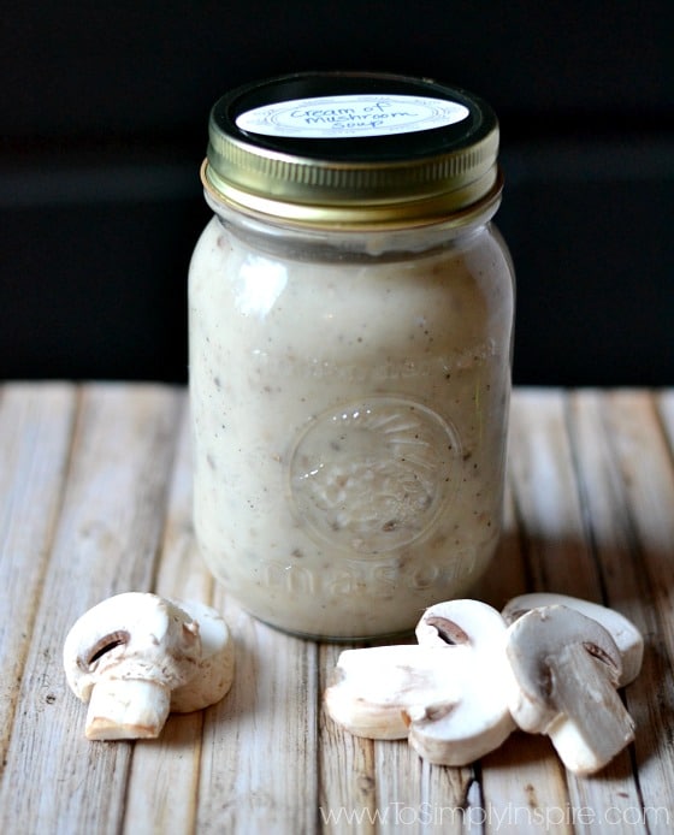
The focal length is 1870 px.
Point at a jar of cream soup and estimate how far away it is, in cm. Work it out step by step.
Pixel: (348, 348)
Edge pixels: (343, 637), (353, 73)
Apparent span = √((353 - 343)² + (637 - 73)²) = 564 px
True span ≈ 13.4 cm
Depth = focal length · true span / apparent span = 1870 · 13.4 / 564 = 44.4 cm
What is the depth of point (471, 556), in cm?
47.4
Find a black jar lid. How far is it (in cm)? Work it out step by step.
Pixel: (354, 152)
Edge pixels: (210, 147), (496, 157)
Apparent span = √((496 - 210)² + (157 - 147)²) = 286 px
True span ≈ 6.6 cm
Depth = focal length · true span / apparent span = 1870 · 6.6 / 286 = 43.2 cm
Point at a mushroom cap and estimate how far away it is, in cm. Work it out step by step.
Pixel: (471, 680)
Edge pixels: (462, 764), (469, 599)
Apparent span = √((469 - 462)² + (764 - 599)²) = 165 px
True span ≈ 3.9 cm
Depth = focal length · true span / apparent span = 1870 · 3.9 / 165 = 44.2 cm
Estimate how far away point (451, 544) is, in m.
0.47
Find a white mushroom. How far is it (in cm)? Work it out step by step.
Pixel: (431, 687)
Edge pixels: (330, 714), (508, 665)
Apparent span = √((508 - 330)² + (714 - 665)²) = 185 px
True span ≈ 4.4 cm
Depth = focal length · true span / apparent span = 1870 · 4.4 / 185 = 44.5 cm
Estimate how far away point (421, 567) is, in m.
0.47
